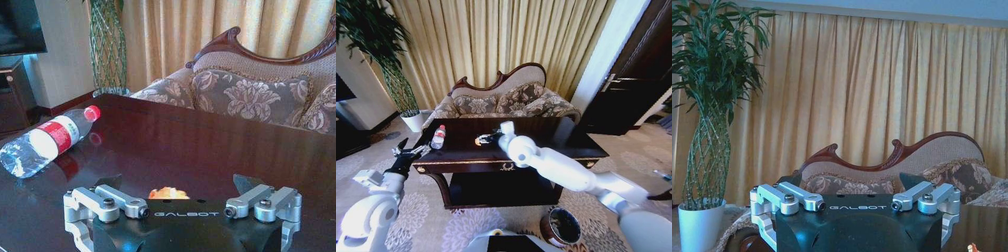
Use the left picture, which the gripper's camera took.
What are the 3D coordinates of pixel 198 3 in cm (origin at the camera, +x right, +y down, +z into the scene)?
(27.4, -111.3, 210.6)

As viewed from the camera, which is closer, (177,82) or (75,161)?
(75,161)

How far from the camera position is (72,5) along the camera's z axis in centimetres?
250.0

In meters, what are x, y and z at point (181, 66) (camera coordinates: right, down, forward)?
(0.147, -0.620, 2.448)

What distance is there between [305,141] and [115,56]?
5.990ft

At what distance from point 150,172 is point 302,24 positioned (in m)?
1.993

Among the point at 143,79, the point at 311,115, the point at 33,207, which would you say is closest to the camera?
the point at 33,207

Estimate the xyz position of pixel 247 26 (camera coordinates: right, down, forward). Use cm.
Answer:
(67.7, -85.0, 198.9)

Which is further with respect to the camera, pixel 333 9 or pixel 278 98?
pixel 333 9

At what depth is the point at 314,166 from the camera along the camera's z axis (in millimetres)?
375

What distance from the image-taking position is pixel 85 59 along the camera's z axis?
9.131 feet

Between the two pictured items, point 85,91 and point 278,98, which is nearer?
point 278,98

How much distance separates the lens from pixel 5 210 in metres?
0.325

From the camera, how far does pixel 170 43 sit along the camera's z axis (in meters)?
2.388

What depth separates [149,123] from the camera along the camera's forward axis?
529 millimetres

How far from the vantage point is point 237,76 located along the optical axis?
1448 mm

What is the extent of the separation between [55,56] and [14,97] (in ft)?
2.171

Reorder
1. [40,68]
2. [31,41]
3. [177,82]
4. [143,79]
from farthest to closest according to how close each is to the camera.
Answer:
[143,79] > [40,68] > [31,41] > [177,82]

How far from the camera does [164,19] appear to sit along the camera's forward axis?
2.281 meters

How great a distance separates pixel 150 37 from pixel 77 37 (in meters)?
0.864

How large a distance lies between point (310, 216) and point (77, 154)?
1.244ft

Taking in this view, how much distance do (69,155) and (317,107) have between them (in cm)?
129.1

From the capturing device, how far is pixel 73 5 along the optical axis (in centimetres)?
250.5
